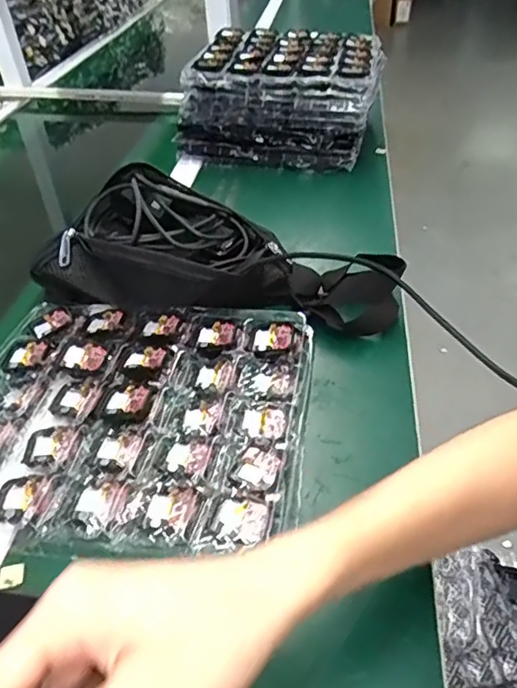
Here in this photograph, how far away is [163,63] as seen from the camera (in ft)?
6.979

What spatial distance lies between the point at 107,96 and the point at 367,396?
0.980 meters

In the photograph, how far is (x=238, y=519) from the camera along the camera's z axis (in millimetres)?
379

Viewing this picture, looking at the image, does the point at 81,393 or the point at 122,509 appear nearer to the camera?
the point at 122,509

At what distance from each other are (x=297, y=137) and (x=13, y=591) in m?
0.730

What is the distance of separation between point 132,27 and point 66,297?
1.718 meters

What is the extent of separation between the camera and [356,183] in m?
0.876

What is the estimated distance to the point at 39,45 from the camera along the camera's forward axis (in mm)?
1435

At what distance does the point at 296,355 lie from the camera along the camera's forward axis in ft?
1.659

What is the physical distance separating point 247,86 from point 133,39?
1370mm

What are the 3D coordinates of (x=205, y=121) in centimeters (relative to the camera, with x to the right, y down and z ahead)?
(-8.3, -34.9, 88.3)

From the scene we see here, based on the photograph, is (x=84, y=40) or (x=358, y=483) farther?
(x=84, y=40)

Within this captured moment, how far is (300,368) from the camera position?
501 millimetres

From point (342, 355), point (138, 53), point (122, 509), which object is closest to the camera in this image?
point (122, 509)

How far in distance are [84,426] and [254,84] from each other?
0.623 meters

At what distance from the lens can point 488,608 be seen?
89.4cm

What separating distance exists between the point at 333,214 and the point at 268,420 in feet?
1.702

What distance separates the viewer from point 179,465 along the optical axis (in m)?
0.422

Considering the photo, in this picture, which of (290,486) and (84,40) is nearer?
(290,486)

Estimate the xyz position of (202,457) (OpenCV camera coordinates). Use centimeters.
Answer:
(-4.3, 8.9, 42.5)

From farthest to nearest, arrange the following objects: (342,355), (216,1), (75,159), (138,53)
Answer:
1. (138,53)
2. (75,159)
3. (216,1)
4. (342,355)

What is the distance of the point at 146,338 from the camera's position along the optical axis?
1.715ft

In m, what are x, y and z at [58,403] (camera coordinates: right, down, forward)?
(-0.174, 0.052, 0.481)
